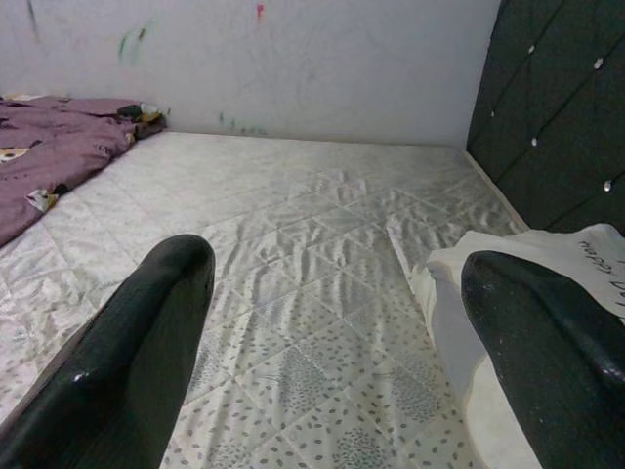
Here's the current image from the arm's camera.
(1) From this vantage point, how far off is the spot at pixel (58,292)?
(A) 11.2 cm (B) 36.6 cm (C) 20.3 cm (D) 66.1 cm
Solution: D
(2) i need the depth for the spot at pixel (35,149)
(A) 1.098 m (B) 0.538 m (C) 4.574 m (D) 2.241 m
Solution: A
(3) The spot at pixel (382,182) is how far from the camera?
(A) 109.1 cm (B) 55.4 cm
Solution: A
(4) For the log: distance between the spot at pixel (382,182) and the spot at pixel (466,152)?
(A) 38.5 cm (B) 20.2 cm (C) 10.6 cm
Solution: A
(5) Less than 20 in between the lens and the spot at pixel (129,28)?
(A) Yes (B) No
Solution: B
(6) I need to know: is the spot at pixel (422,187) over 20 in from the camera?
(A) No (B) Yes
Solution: B
